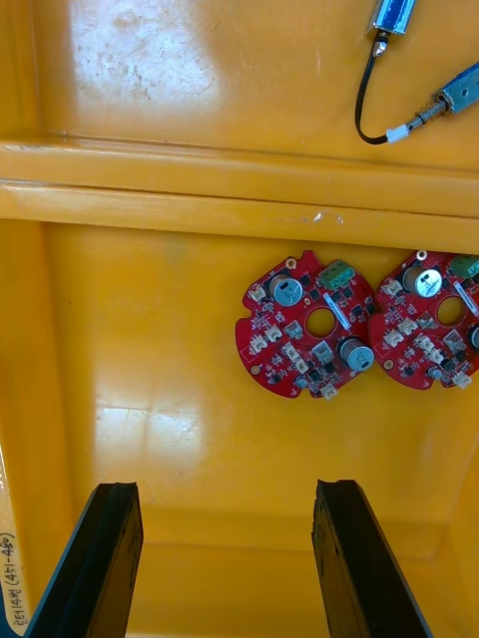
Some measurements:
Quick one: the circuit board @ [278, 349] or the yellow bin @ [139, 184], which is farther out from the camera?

I'd go with the circuit board.

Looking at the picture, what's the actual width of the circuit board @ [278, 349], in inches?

I'd put it at 3.1 inches.

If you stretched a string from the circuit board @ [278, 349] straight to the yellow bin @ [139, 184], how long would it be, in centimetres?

13.1 centimetres or so.

